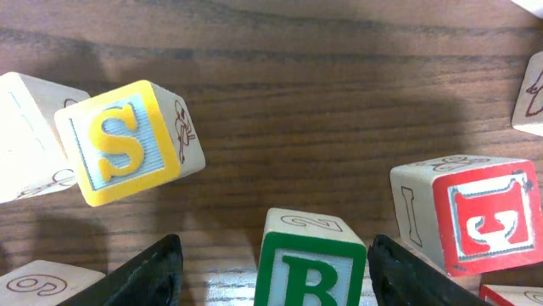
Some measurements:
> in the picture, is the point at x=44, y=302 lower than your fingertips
Yes.
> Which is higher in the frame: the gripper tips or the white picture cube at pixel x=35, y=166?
The white picture cube at pixel x=35, y=166 is higher in the frame.
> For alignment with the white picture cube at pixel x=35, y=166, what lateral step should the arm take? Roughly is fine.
From here, 7 centimeters left.
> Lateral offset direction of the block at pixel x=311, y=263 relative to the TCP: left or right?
Easy: right.
